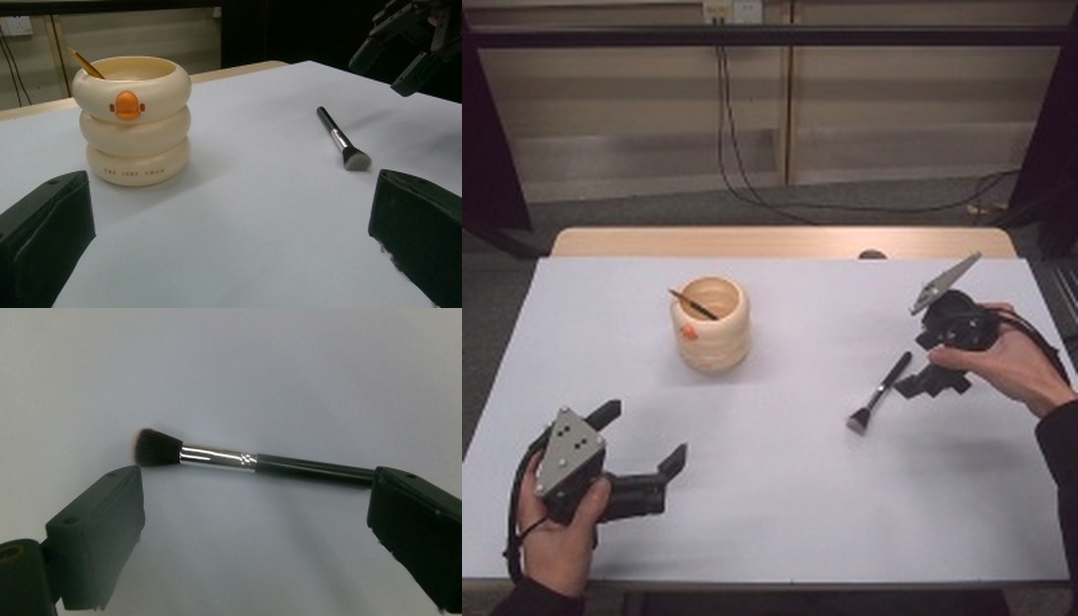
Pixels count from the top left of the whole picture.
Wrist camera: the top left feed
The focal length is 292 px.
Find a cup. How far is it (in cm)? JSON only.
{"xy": [133, 124], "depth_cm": 23.5}
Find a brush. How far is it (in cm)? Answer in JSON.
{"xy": [341, 137], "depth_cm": 34.3}
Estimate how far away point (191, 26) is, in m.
1.728
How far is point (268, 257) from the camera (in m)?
0.210
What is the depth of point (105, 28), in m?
1.424
